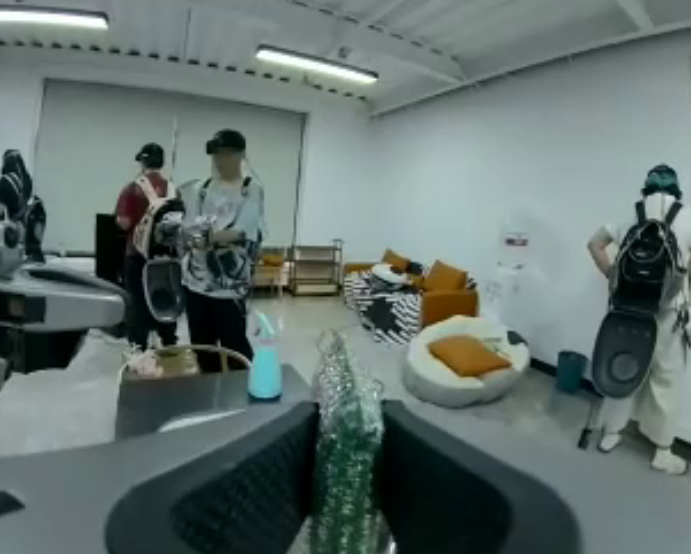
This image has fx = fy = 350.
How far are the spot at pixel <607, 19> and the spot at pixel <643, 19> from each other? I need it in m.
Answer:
0.41 m
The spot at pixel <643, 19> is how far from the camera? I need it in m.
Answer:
1.46 m
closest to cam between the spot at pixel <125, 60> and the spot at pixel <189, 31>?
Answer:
The spot at pixel <189, 31>
